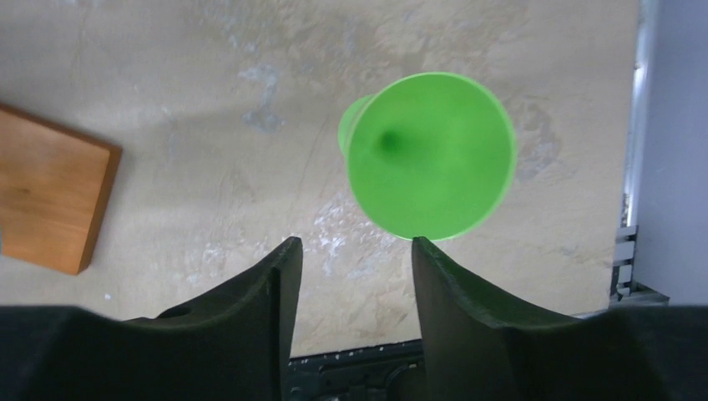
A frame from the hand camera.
Pick the nearer of the surface at (617, 258) and the surface at (299, 92).
Answer:
the surface at (299, 92)
how far is the surface at (135, 258) from the surface at (617, 258) in real life
Answer:
513 mm
Camera-wise, the surface at (404, 260) or the surface at (199, 307), which is closer?
Answer:
the surface at (199, 307)
